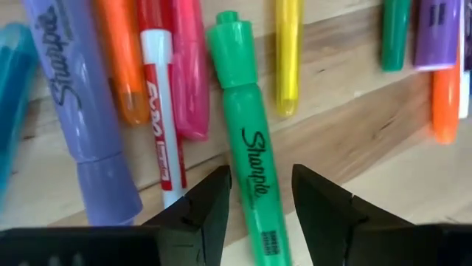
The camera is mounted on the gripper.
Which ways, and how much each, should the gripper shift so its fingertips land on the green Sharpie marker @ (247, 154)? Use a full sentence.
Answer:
To land the fingertips on the green Sharpie marker @ (247, 154), translate the gripper 0.8 cm left, 1.4 cm up and 0.9 cm back.
